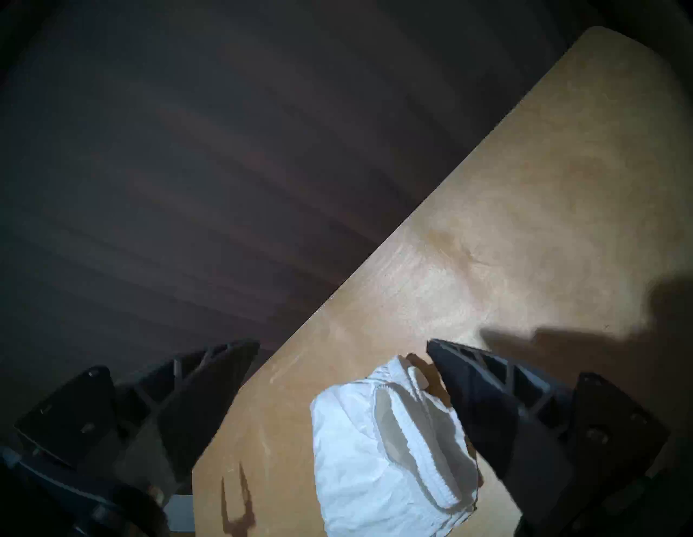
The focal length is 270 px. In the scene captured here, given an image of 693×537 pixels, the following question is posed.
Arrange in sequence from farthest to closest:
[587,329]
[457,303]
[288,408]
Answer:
1. [288,408]
2. [457,303]
3. [587,329]

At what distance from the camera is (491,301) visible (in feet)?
0.732

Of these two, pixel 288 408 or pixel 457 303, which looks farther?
pixel 288 408

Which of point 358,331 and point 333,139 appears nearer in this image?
point 358,331

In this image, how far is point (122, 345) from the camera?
107.1 centimetres

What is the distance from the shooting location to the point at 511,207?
0.236 m

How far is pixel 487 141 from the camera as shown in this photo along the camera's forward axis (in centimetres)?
27.7

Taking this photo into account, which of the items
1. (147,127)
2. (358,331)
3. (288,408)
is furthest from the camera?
(147,127)

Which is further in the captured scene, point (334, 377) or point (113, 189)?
point (113, 189)

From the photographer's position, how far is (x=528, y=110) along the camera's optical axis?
0.247 m

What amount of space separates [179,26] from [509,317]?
809mm

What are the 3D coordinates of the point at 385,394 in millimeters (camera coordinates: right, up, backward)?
(36, -108, -214)

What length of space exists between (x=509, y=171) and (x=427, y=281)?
14.0 cm

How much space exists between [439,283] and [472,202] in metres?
0.093

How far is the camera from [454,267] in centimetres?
26.3

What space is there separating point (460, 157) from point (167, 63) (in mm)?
915

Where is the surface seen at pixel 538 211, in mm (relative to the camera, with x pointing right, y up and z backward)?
(174, 48, -215)

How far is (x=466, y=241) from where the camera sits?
26.2 cm

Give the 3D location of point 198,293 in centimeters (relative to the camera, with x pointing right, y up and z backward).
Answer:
(-56.3, -11.0, -99.2)

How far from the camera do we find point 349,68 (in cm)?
61.7

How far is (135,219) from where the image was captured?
2.431 feet

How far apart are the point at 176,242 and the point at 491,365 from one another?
969mm

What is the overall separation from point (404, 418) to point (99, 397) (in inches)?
8.28
